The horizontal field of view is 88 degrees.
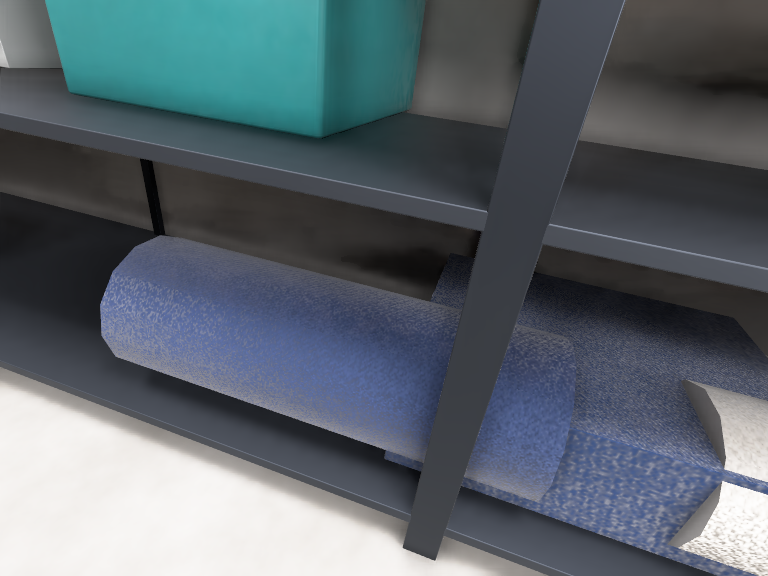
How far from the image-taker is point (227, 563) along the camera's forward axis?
25.74 inches

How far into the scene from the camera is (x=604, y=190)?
51.8cm

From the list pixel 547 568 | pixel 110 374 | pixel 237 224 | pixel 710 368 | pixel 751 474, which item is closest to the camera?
pixel 751 474

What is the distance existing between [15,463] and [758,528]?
3.965 feet

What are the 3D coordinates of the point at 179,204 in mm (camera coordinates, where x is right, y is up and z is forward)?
(-690, 282, 1349)

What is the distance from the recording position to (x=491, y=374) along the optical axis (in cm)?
47.7

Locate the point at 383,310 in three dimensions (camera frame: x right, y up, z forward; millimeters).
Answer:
(-1, -37, 665)

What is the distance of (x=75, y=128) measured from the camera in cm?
49.7

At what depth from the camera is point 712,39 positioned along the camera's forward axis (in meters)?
0.769

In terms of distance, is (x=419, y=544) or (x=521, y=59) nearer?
(x=419, y=544)

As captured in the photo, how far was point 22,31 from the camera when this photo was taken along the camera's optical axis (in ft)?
2.754

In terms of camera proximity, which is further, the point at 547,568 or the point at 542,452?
the point at 547,568

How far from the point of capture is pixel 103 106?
633mm

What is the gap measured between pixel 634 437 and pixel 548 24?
1.748ft

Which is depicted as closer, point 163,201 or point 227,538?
point 227,538

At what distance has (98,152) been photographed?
1352 millimetres

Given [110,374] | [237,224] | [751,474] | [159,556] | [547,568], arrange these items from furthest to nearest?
[237,224], [110,374], [159,556], [547,568], [751,474]

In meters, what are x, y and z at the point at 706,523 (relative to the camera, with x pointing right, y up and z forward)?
(0.433, -0.316, 0.537)

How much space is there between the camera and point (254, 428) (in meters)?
0.763

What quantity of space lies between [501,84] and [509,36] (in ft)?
0.303

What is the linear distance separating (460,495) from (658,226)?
1.735 ft

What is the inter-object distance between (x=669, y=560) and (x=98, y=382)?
3.544ft

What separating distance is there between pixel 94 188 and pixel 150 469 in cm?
112.8
